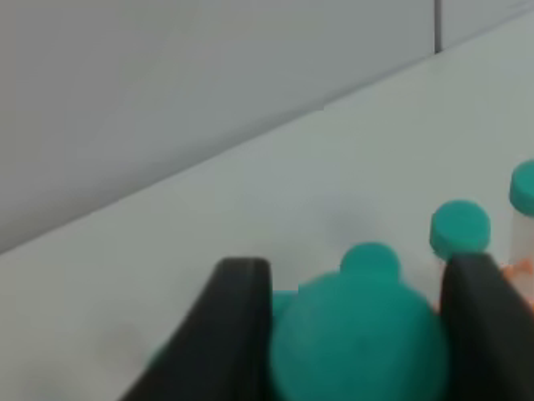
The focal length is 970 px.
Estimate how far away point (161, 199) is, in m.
0.545
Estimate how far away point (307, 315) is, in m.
0.112
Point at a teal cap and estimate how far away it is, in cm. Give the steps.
Location: (358, 342)
Edge pixels: (270, 371), (448, 371)
Apparent span = 448 − 270 = 178 px
True span ≈ 2.0 cm
Distance = focal length × true span / apparent span = 970 × 2.0 / 178 = 10.9 cm
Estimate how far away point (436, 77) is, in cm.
62.5
